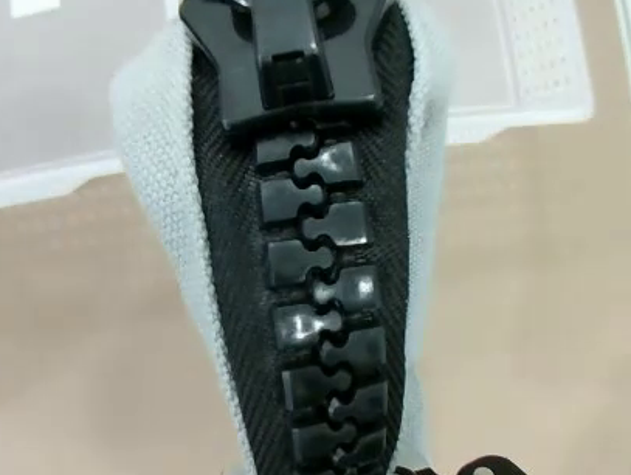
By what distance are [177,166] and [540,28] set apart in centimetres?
29.9

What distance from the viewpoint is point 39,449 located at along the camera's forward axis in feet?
1.150

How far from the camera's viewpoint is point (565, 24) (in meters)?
0.281

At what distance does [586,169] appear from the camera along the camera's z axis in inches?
14.45

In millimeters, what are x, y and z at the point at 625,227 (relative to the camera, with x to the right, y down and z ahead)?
(231, -10, 375)

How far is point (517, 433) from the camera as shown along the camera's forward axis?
0.385 meters

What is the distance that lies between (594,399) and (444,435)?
5.00 inches

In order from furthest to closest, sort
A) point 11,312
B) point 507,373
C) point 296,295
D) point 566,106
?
1. point 507,373
2. point 11,312
3. point 566,106
4. point 296,295

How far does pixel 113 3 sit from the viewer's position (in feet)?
1.060

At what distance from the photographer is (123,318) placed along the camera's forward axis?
1.138 feet

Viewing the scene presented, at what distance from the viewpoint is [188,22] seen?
0.280ft

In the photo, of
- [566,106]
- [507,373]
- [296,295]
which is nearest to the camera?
[296,295]

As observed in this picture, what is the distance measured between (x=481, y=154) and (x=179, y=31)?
0.302m

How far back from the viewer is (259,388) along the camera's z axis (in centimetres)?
7.8

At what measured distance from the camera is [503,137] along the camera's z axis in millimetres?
358

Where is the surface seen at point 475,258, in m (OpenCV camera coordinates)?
(0.107, 0.013, 0.365)

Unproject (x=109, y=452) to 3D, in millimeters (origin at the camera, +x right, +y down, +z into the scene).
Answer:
(-143, 151, 356)

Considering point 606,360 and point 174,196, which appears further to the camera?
point 606,360

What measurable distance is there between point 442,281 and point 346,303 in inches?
11.80

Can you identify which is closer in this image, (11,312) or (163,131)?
(163,131)

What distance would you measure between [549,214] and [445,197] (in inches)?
3.10

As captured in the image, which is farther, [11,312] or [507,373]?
[507,373]

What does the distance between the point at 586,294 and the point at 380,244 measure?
0.356 m
